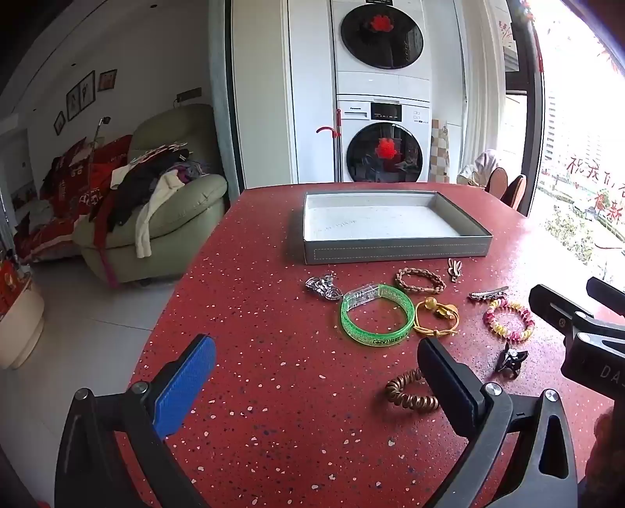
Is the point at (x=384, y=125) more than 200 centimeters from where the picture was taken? No.
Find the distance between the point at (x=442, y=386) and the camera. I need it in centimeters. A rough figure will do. 8 centimeters.
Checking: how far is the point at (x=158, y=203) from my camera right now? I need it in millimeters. 910 millimeters.
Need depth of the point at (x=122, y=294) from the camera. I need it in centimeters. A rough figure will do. 113 centimeters.
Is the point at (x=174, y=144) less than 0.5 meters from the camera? No.
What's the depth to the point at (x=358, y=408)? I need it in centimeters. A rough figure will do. 16 centimeters.
